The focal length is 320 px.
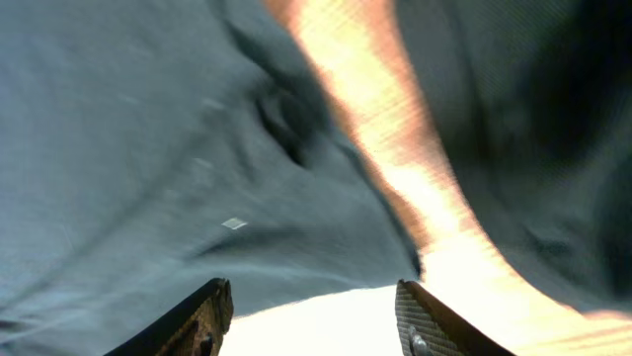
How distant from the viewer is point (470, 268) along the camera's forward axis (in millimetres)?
137

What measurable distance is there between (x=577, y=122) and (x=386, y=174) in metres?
0.06

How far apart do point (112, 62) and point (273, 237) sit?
105 mm

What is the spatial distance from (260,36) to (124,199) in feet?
0.40

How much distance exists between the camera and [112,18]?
4.96 inches

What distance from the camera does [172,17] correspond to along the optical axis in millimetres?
119

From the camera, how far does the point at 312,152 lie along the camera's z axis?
5.15 inches

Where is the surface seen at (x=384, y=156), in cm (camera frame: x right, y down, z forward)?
(2.7, -0.8, 12.3)

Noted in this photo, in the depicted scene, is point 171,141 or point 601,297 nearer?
point 601,297

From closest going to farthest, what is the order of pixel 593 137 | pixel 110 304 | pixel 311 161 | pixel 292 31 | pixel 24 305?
pixel 593 137 → pixel 292 31 → pixel 311 161 → pixel 110 304 → pixel 24 305

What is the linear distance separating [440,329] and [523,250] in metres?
0.06

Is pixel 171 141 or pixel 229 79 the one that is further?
pixel 171 141

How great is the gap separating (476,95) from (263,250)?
0.12 meters

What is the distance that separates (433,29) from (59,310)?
13.22 inches

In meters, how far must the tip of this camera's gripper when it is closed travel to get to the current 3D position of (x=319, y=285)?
0.07

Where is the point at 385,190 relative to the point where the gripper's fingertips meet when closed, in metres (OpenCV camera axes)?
(0.030, -0.029, 0.035)

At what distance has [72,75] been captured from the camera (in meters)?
0.14

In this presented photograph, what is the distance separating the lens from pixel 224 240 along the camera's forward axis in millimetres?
169

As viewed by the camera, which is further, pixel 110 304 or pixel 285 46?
pixel 110 304

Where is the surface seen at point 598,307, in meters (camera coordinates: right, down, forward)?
(0.093, 0.042, 0.103)

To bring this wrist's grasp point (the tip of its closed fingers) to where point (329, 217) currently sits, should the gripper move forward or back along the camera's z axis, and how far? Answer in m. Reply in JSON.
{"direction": "forward", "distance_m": 0.049}

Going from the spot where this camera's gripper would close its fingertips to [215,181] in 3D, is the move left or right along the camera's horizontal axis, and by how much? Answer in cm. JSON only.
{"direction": "left", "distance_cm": 4.6}

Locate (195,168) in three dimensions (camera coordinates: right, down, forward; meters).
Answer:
(-0.056, -0.004, 0.151)

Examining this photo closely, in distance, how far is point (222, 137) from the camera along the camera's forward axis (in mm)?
139

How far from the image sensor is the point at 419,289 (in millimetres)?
84

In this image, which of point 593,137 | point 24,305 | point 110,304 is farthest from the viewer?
point 24,305

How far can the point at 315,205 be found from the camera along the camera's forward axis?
0.14m
